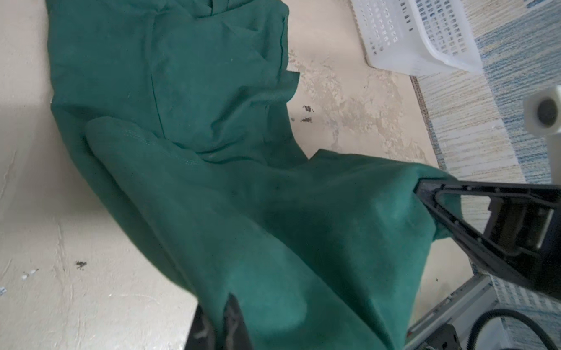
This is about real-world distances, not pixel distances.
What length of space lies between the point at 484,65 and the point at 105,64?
2.293ft

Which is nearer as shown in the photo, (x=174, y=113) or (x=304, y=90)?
(x=174, y=113)

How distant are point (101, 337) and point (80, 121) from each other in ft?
0.525

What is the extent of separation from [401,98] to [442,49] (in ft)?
0.517

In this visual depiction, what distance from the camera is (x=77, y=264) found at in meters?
0.196

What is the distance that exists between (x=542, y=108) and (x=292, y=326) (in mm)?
264

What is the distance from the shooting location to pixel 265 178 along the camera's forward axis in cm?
28.6

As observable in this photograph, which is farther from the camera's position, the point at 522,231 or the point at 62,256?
the point at 522,231

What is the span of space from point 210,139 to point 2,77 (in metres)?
0.185

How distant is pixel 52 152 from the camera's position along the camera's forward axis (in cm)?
19.3

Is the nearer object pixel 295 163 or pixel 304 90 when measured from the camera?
pixel 295 163

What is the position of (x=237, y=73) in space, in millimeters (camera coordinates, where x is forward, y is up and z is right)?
(325, 114, -53)

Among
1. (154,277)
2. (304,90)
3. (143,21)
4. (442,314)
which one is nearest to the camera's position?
(154,277)

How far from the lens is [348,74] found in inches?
20.26

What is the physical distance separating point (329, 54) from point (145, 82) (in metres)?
0.338

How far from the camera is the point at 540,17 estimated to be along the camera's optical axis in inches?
23.14

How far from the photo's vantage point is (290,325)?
129mm

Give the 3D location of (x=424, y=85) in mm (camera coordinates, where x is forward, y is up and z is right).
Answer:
(707, 194, 313)

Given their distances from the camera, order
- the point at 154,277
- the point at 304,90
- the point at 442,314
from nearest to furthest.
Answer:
1. the point at 154,277
2. the point at 304,90
3. the point at 442,314

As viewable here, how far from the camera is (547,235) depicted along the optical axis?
23.6cm

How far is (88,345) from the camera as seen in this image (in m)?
0.194

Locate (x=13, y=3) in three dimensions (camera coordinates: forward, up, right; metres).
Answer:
(0.186, 0.138, -0.228)

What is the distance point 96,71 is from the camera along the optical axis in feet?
0.719
